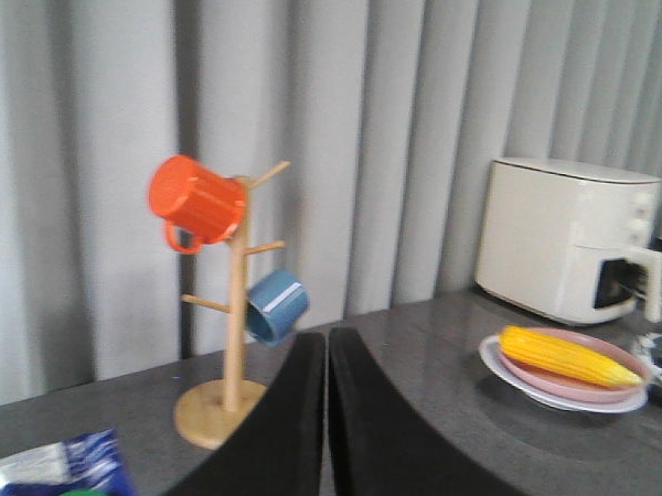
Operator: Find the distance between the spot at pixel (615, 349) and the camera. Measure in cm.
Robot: 81.5 cm.
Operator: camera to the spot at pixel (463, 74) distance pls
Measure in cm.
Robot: 91.2 cm.
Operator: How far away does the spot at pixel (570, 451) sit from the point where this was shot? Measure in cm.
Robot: 64.8 cm.
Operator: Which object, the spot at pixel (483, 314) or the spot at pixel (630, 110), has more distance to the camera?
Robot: The spot at pixel (630, 110).
